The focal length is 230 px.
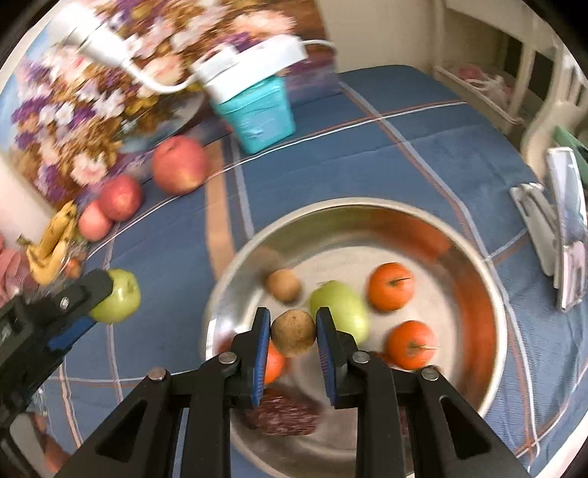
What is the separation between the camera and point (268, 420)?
0.398ft

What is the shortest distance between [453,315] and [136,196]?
41.1 centimetres

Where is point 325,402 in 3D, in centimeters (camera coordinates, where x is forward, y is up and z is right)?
(14.5, -12.5, 2.5)

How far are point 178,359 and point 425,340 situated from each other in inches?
8.51

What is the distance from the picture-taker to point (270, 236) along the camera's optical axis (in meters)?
0.185

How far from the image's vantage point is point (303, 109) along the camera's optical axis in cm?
30.6

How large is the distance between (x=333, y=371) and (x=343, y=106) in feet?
1.086

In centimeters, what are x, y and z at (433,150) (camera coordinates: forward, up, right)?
(22.1, 10.6, 16.3)

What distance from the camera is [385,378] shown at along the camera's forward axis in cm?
6.0

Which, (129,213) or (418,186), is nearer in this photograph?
(418,186)

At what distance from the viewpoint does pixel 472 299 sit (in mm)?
134

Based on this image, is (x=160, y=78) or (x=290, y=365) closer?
(x=290, y=365)

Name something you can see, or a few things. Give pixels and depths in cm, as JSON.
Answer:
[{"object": "small brown round fruit", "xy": [293, 333], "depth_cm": 10.6}, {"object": "steel bowl", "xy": [476, 267], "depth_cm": 13.2}, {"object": "green fruit", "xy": [340, 301], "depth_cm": 14.5}]

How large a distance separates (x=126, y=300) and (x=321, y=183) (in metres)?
0.197

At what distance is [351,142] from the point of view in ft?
0.823

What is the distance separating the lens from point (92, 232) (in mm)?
276

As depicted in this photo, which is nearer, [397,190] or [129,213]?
[397,190]

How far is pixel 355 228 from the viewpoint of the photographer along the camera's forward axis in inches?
7.44
